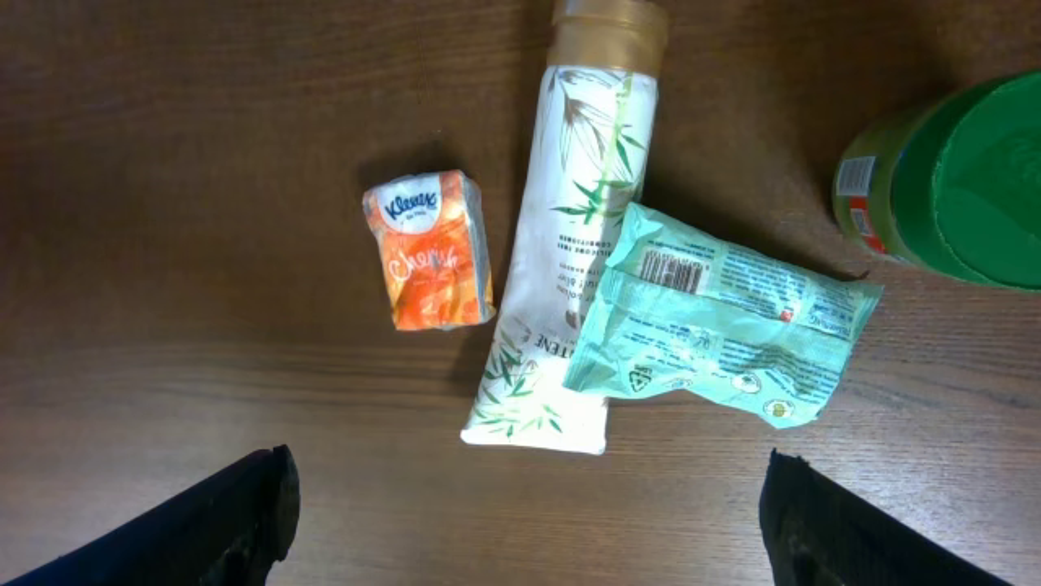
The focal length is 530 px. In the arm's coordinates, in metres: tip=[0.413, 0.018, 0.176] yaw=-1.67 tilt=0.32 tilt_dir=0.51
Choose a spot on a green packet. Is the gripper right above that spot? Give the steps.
Green packet: pixel (718, 323)
Spot straight below the gripper: (577, 318)
Error right in the picture: about 0.057 m
Error up in the picture: about 0.003 m
Picture right, in the arm's axes = (cos(yaw), sin(yaw)) = (cos(-1.67), sin(-1.67)) = (-0.099, -0.995)
Picture up, in the arm's axes = (-sin(yaw), cos(yaw)) = (0.995, -0.099)
Move = error right * picture right + error up * picture up = 0.057 * (-0.099, -0.995) + 0.003 * (0.995, -0.099) = (-0.003, -0.057) m
Goal = tip + move = (0.413, 0.018) + (-0.003, -0.057) = (0.410, -0.039) m
Length of the move = sqrt((-0.003)^2 + (-0.057)^2) = 0.057 m
Lined up (within 0.02 m)? 0.057 >= 0.02, so no
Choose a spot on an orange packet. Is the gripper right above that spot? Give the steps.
Orange packet: pixel (425, 218)
Spot straight below the gripper: (577, 318)
Error right in the picture: about -0.075 m
Error up in the picture: about 0.041 m
Picture right, in the arm's axes = (cos(yaw), sin(yaw)) = (cos(-1.67), sin(-1.67)) = (-0.099, -0.995)
Picture up, in the arm's axes = (-sin(yaw), cos(yaw)) = (0.995, -0.099)
Move = error right * picture right + error up * picture up = -0.075 * (-0.099, -0.995) + 0.041 * (0.995, -0.099) = (0.048, 0.071) m
Goal = tip + move = (0.413, 0.018) + (0.048, 0.071) = (0.461, 0.089) m
Length of the move = sqrt(0.048^2 + 0.071^2) = 0.086 m
Lined up (within 0.02 m)? 0.086 >= 0.02, so no
